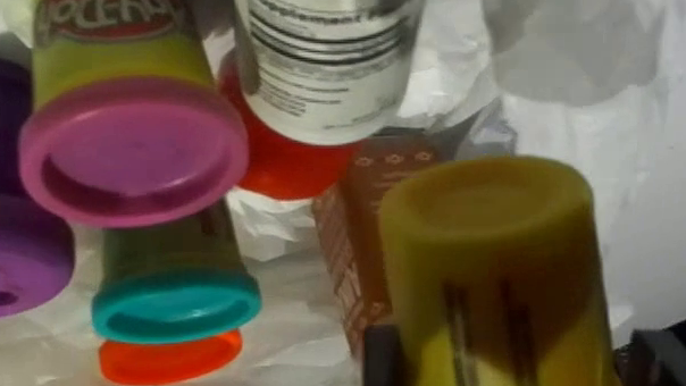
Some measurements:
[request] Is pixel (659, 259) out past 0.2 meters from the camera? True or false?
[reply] True.
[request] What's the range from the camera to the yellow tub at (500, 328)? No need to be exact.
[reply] 0.14 meters.
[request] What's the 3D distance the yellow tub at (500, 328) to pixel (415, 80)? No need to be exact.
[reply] 0.15 meters.
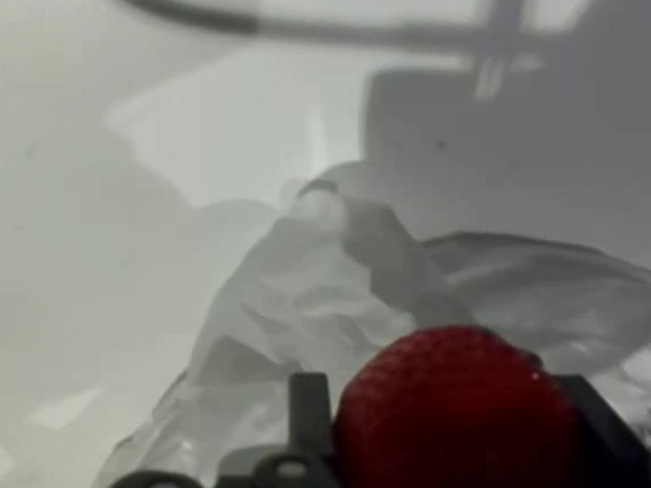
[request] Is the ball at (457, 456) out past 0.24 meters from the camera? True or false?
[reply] False.
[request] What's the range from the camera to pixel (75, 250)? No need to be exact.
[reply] 0.26 meters.
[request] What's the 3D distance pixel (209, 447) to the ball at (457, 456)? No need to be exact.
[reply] 0.10 meters.
